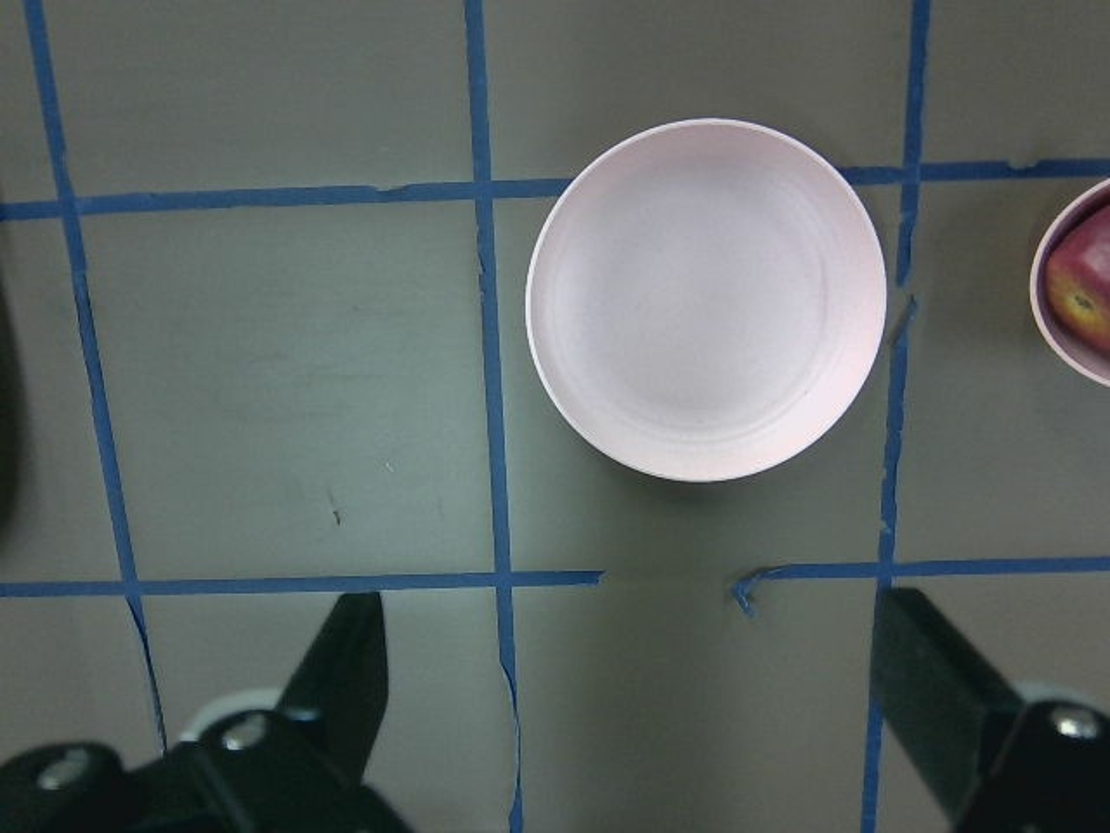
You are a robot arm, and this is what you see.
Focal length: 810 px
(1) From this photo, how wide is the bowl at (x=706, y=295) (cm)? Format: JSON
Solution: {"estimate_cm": 20}
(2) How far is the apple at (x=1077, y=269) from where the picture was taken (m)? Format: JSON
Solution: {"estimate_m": 0.43}
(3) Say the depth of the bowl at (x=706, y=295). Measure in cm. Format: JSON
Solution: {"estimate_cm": 46}
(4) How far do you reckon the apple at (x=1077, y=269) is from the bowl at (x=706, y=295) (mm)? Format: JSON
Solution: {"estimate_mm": 193}
